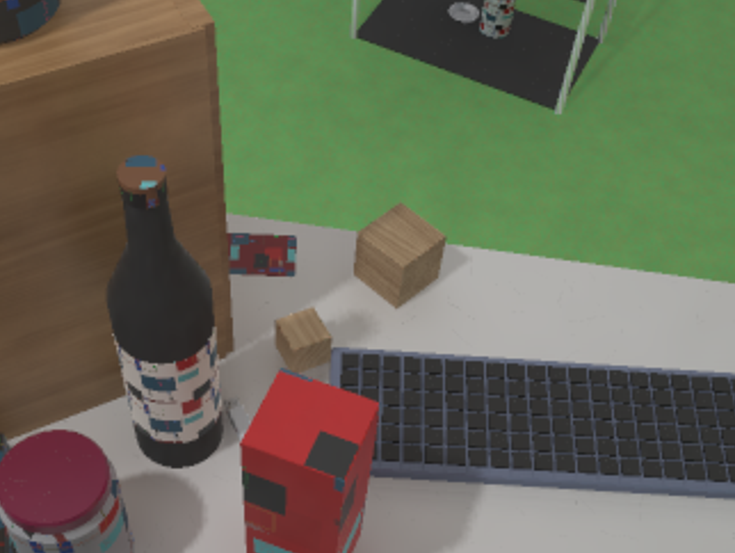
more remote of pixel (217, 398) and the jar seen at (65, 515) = Pixel (217, 398)
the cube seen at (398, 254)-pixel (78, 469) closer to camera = Pixel (78, 469)
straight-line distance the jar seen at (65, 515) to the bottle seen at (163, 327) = 146 mm
